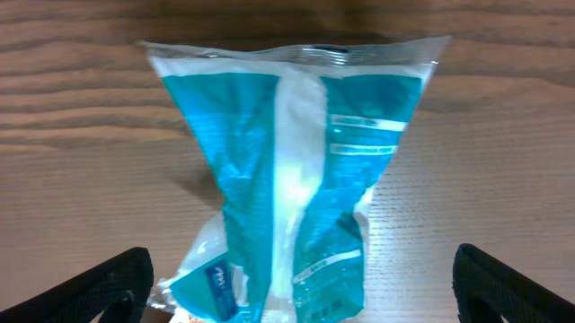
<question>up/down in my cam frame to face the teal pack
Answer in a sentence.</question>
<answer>Nudge it up.</answer>
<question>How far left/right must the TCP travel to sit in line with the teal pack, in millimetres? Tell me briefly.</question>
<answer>Looks like 3 mm right.</answer>
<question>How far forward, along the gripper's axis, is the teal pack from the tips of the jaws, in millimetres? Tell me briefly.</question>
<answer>38 mm.</answer>
